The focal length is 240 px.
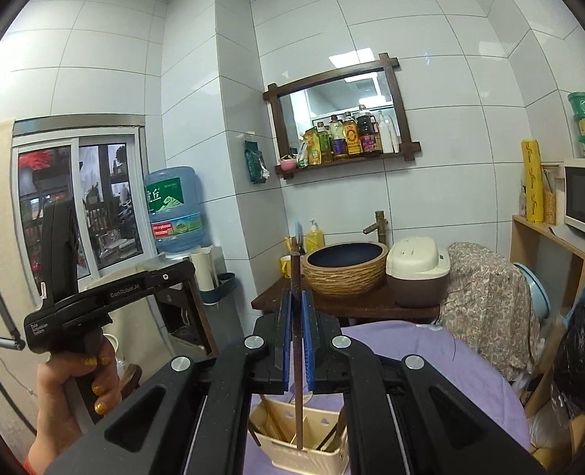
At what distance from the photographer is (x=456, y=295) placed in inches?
26.73

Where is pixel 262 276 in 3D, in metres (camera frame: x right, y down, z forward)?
(-0.149, 0.189, 1.148)

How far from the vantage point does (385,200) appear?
1120 millimetres

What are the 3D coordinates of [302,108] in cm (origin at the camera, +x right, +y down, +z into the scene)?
(5.2, -72.1, 118.7)

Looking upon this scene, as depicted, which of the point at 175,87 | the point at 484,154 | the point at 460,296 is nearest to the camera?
the point at 460,296

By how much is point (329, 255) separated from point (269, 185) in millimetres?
489

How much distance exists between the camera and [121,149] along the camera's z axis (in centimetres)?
98.8

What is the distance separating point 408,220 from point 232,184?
2.843 feet

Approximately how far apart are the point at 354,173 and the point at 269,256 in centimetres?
61.2

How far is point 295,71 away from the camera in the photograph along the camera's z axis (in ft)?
3.693

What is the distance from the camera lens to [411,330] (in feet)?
1.920

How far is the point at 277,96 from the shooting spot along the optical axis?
119.1 centimetres

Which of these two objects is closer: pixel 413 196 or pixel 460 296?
pixel 460 296

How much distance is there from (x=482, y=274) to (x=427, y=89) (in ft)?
2.944

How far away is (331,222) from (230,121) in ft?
2.421

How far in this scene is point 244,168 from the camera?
107.5cm

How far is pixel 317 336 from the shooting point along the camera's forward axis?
0.079 m

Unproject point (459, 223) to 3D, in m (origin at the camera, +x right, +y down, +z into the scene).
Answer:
(0.830, -0.069, 0.970)

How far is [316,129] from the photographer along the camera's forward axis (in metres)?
1.098

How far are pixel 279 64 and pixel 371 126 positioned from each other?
0.720 meters

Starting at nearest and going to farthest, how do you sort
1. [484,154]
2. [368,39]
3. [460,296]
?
[460,296]
[484,154]
[368,39]

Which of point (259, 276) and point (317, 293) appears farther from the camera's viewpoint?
point (259, 276)

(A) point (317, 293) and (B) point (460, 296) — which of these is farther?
(A) point (317, 293)
